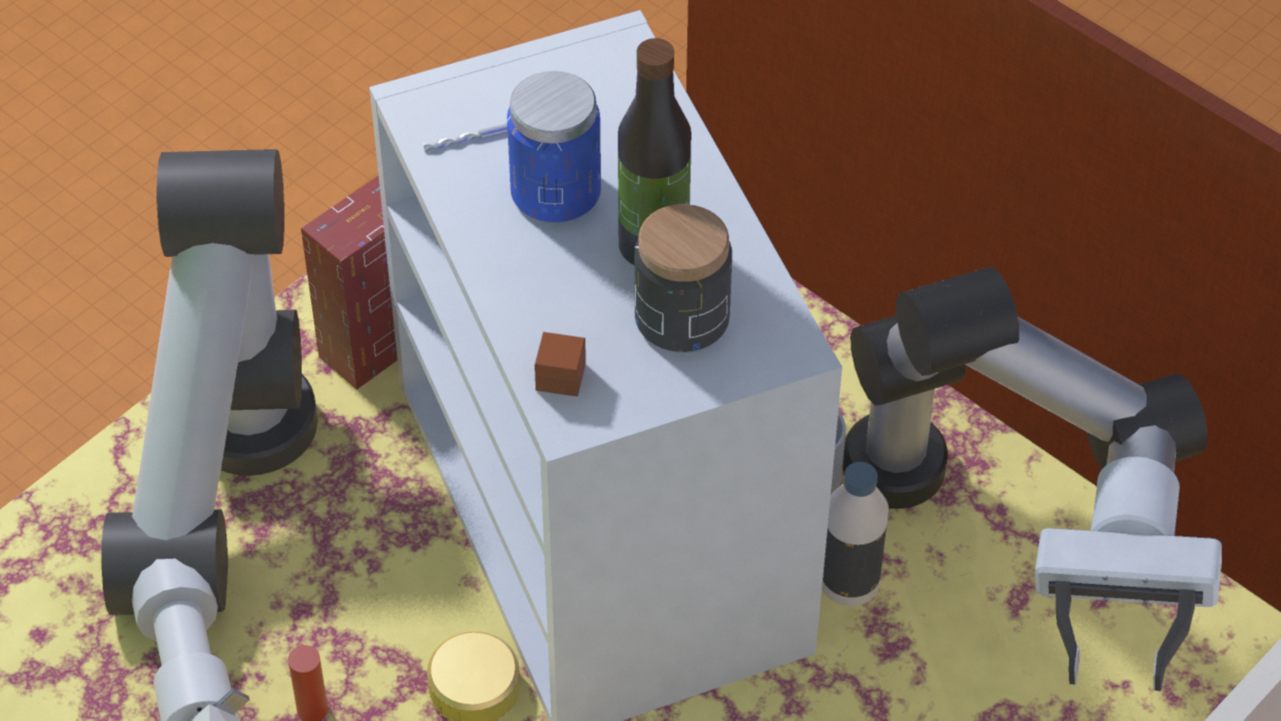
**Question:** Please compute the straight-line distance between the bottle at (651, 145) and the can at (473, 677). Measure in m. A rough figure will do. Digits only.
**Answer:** 0.6

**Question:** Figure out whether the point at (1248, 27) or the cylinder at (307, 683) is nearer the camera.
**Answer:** cylinder at (307, 683)

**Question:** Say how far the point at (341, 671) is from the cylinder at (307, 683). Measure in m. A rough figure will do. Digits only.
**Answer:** 0.1

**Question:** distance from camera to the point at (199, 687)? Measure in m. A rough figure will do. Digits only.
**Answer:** 2.6

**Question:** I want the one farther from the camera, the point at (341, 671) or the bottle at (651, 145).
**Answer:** point at (341, 671)

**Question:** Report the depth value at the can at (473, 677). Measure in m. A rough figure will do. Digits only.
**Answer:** 2.6

